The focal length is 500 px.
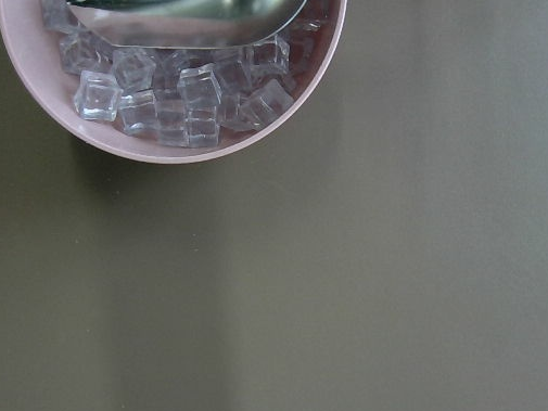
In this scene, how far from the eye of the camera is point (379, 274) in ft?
1.251

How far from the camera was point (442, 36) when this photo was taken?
38.1cm

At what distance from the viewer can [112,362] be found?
38.9 centimetres

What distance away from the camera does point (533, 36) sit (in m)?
0.378

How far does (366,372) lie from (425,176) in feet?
0.518

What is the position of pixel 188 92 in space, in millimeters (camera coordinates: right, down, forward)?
(-56, -73, 330)

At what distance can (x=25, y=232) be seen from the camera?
1.285 ft

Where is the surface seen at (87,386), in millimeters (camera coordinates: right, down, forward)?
(-145, 141, 389)

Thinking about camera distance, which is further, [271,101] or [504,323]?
[504,323]

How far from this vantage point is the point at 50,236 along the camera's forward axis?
391 millimetres

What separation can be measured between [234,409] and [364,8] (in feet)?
1.060

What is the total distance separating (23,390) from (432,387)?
0.318 meters

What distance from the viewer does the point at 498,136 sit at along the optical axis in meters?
0.379

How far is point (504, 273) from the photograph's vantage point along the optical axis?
37.8 cm

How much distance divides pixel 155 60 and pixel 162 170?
0.091m

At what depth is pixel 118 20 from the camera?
0.308 metres

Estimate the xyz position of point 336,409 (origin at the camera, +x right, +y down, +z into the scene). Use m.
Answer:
(0.049, 0.158, 0.382)

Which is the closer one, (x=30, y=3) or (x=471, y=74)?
(x=30, y=3)

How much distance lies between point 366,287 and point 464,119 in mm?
148

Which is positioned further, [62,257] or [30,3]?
[62,257]

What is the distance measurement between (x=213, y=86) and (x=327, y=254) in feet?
0.493
